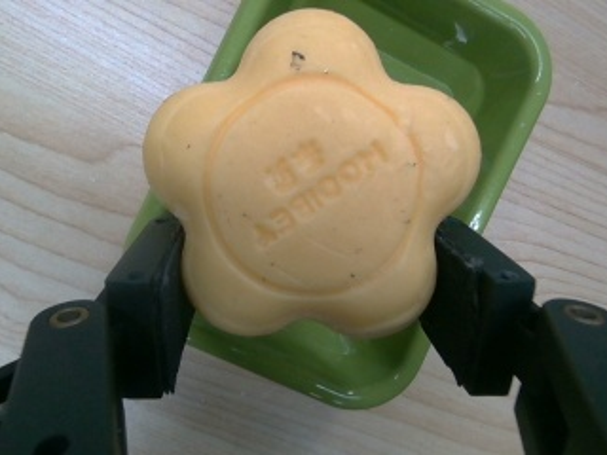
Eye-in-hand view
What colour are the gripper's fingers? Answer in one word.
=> Black
Calculate the distance from the green dish seen at (511,86) to the flower-shaped orange soap seen at (313,171).
=> 0.098 meters
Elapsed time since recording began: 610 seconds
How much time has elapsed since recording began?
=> 610 seconds
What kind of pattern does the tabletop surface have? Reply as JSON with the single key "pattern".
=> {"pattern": "wood grain"}
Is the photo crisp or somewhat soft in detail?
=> Somewhat soft
